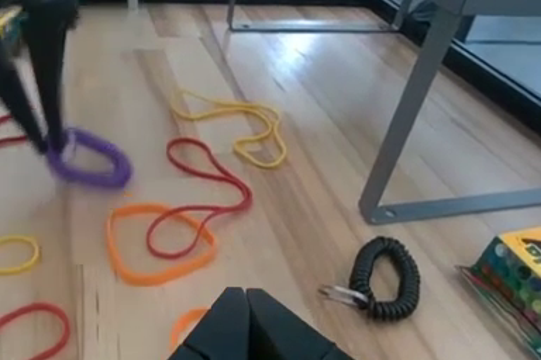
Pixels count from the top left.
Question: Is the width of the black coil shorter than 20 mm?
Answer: No.

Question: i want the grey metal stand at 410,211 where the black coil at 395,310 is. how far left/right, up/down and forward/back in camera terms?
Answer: Left by 38 mm / down by 51 mm / back by 69 mm.

